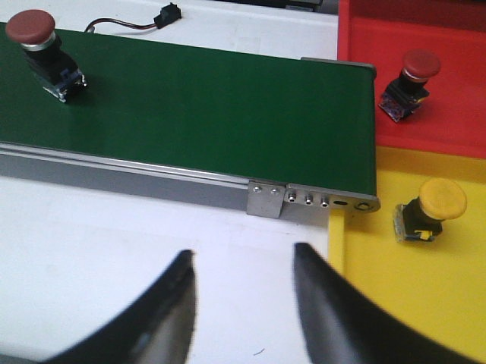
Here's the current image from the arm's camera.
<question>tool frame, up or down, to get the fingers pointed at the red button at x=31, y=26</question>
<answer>Move up.</answer>
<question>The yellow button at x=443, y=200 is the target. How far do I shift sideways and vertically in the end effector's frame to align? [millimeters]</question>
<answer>It's 164 mm right and 57 mm down.</answer>
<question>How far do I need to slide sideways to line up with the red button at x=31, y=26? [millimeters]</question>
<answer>172 mm left, roughly.</answer>
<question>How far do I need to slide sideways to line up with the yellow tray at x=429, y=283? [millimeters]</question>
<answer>170 mm right, roughly.</answer>
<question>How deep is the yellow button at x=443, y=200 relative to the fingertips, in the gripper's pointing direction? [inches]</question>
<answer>7.0 in in the pointing direction.</answer>
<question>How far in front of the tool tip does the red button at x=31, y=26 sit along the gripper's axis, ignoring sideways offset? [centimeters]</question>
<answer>The red button at x=31, y=26 is 23.2 cm ahead.</answer>
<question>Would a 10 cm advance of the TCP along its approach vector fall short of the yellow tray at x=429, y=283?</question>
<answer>Yes</answer>
